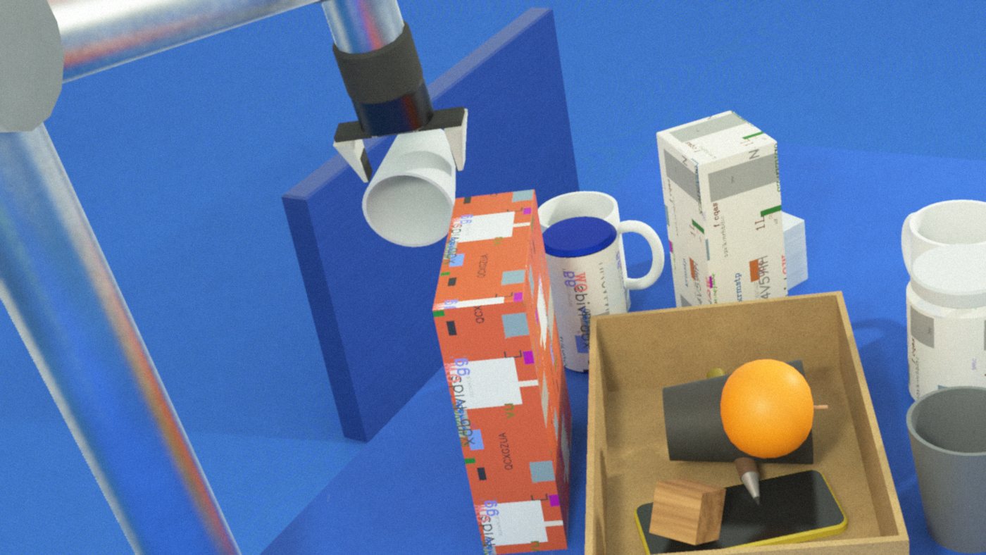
Operator: What's the spatial distance between the box at column 722, row 211 and the cup at column 411, row 197?
Robot: 261 millimetres
Operator: Depth reading at the can at column 582, row 282?
Robot: 1184 millimetres
Operator: The cup at column 411, row 197 and the phone at column 766, row 523: which one is nearer to the camera?
Robot: the phone
Operator: Along the viewing direction, how far away is the box at column 722, row 211?
Robot: 1160 millimetres
